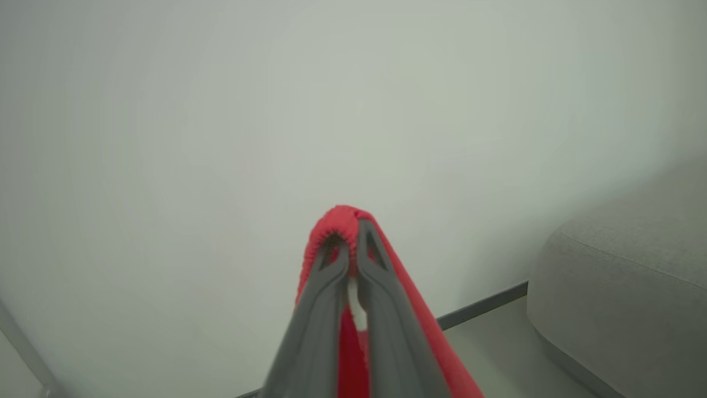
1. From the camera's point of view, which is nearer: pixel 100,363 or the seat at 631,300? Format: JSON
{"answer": "seat at 631,300"}
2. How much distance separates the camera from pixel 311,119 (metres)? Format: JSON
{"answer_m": 0.541}
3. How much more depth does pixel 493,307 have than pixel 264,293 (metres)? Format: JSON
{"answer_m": 0.212}
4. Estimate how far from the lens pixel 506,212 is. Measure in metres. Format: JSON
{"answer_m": 0.719}
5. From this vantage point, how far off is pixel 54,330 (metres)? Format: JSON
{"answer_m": 0.500}
